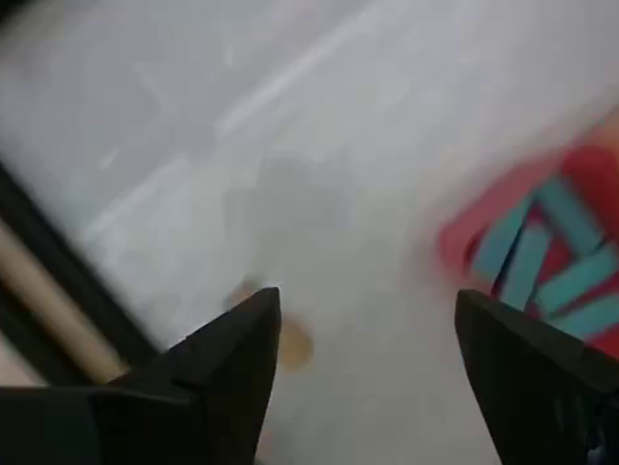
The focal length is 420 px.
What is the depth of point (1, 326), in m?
0.310
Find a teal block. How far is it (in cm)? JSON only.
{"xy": [594, 268], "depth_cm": 33.4}
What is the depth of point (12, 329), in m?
0.311
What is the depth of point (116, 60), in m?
0.300
